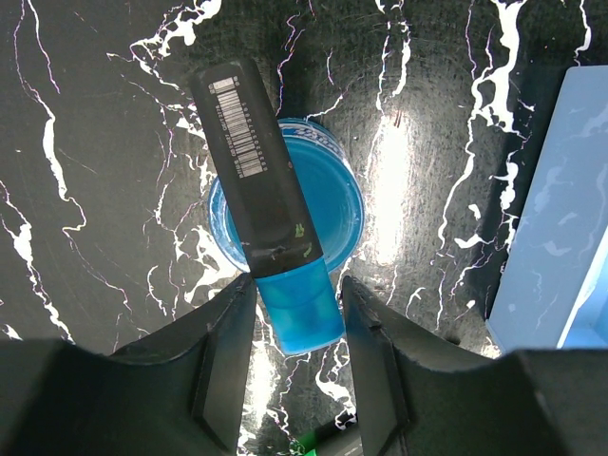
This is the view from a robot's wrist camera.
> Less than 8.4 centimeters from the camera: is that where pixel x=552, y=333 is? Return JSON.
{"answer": false}
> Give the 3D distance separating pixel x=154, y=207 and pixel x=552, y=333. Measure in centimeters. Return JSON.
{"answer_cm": 23.0}
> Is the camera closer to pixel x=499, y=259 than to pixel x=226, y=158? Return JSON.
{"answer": false}
